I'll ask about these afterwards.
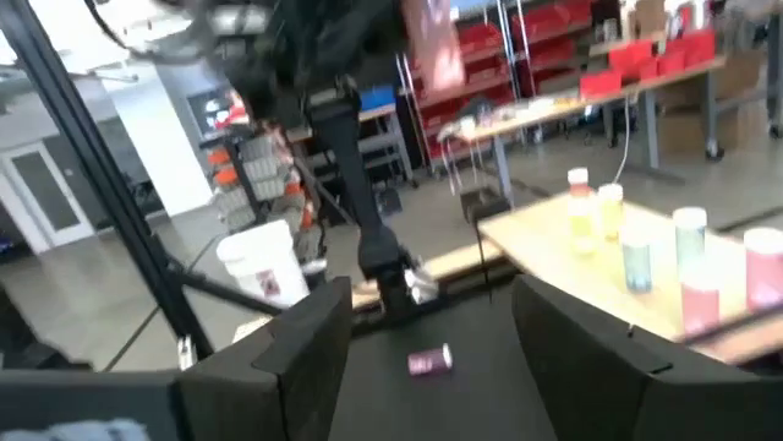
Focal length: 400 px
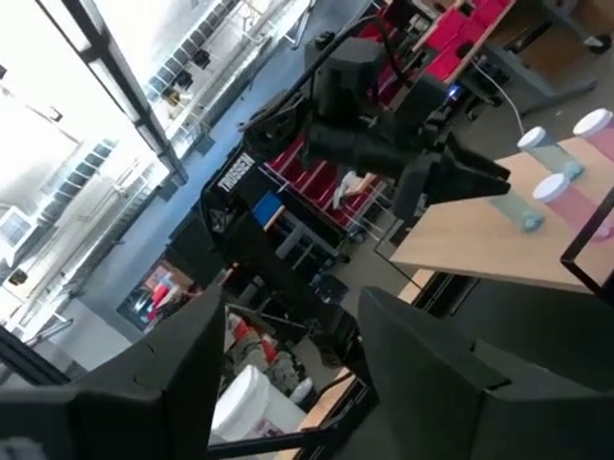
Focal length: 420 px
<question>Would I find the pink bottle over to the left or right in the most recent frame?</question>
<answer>right</answer>
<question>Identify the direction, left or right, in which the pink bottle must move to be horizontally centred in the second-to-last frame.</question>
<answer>left</answer>
